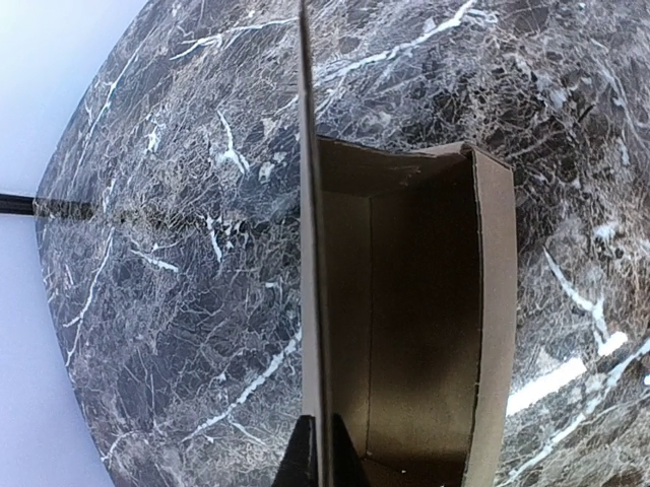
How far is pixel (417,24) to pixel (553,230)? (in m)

Best guess: 0.158 metres.

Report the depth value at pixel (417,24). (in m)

The depth is 0.196 metres.

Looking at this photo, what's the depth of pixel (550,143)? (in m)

Estimated at 0.159 metres.

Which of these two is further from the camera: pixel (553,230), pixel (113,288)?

Probably pixel (113,288).

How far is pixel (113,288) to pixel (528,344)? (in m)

~0.399 metres

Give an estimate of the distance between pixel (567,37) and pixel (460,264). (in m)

Around 0.162 metres.

